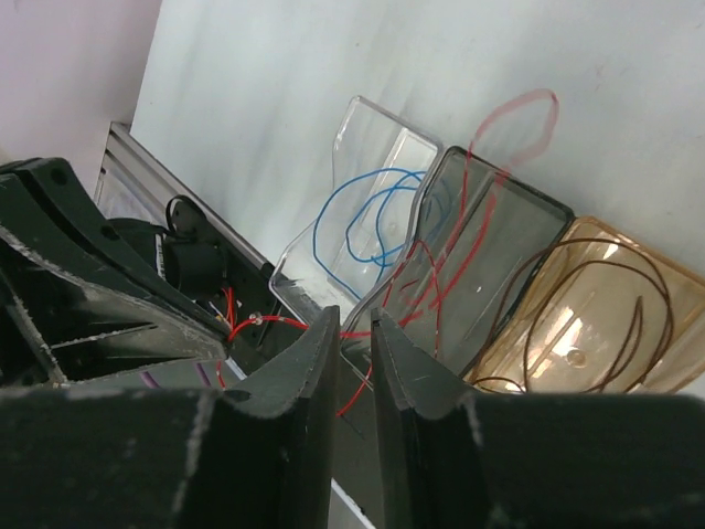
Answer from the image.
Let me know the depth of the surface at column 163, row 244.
15.8 in
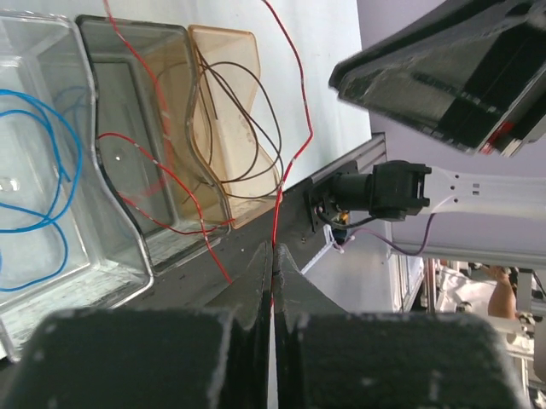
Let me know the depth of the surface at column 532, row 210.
17.0 in
